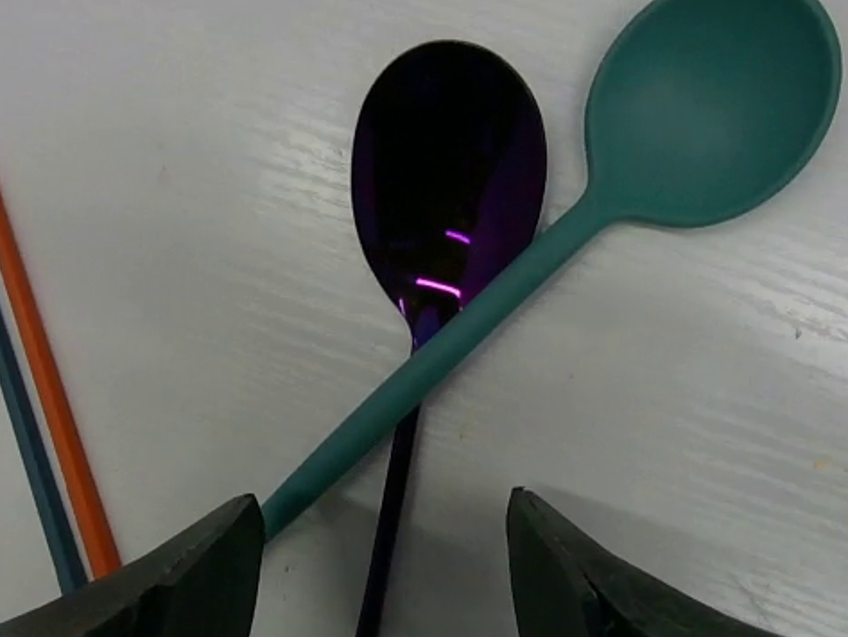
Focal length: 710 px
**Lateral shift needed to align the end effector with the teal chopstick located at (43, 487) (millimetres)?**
91mm to the left

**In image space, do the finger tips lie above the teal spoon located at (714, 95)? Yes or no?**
No

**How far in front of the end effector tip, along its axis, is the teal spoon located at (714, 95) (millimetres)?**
Around 52mm

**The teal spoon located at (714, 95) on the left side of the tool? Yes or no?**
No

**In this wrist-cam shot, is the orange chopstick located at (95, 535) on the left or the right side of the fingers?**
Left

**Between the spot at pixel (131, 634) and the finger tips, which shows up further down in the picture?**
The spot at pixel (131, 634)

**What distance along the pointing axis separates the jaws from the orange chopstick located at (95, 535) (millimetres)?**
Around 14mm

